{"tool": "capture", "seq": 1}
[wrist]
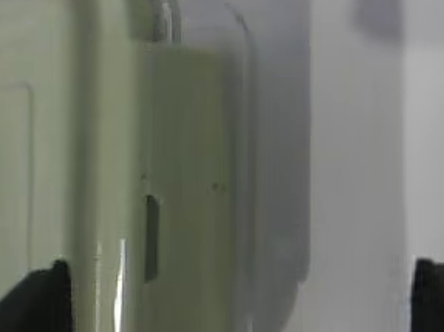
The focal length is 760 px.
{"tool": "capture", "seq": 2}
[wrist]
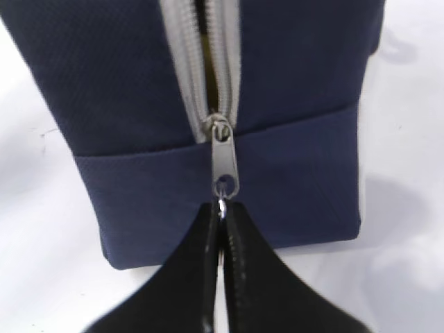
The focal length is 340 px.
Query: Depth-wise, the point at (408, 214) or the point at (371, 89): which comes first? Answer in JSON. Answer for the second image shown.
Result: {"value": "point at (408, 214)"}
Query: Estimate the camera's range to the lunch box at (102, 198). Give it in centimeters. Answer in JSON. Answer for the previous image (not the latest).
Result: {"value_cm": 16.8}
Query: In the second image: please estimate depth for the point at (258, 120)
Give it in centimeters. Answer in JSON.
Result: {"value_cm": 12.3}
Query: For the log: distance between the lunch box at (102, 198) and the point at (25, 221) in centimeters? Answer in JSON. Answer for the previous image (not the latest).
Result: {"value_cm": 2.9}
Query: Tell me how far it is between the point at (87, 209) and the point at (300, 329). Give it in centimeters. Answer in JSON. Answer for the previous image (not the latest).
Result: {"value_cm": 6.9}
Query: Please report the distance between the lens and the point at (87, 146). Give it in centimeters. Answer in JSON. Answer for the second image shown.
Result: {"value_cm": 12.4}
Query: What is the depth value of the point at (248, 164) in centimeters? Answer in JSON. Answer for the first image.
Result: {"value_cm": 21.2}
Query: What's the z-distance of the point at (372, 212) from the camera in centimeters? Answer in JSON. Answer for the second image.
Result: {"value_cm": 20.6}
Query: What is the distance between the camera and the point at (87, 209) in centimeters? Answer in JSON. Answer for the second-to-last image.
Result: {"value_cm": 17.0}
